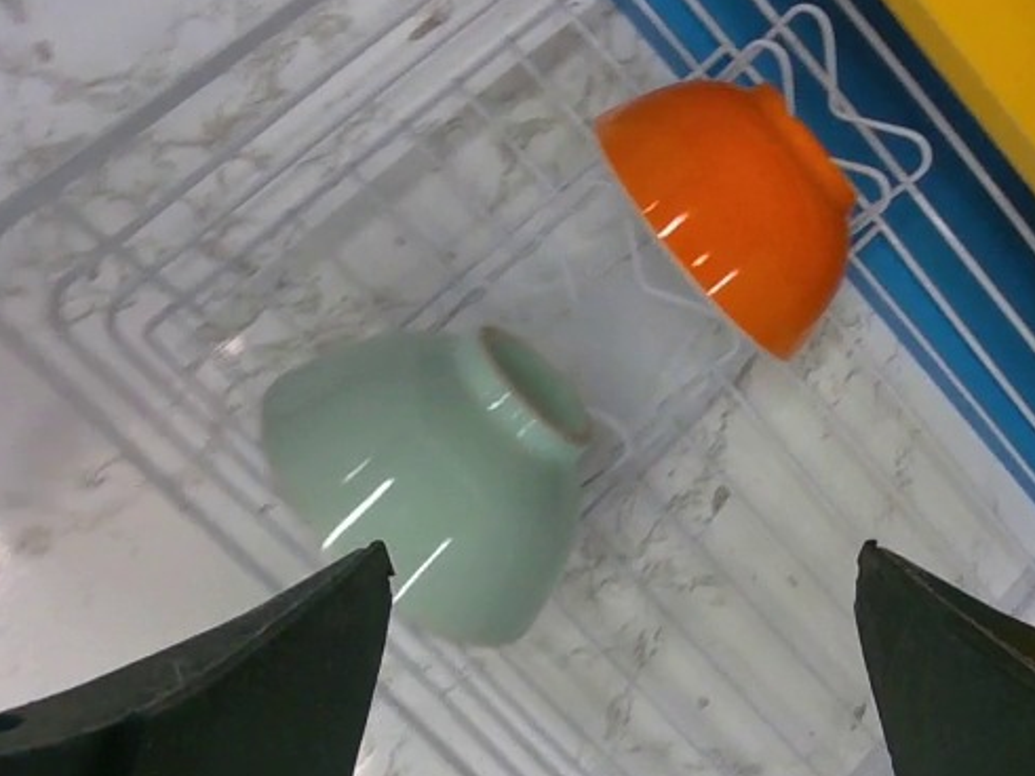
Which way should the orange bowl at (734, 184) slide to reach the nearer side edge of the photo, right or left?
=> Right
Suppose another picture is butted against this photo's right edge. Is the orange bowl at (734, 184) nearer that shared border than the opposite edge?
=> Yes
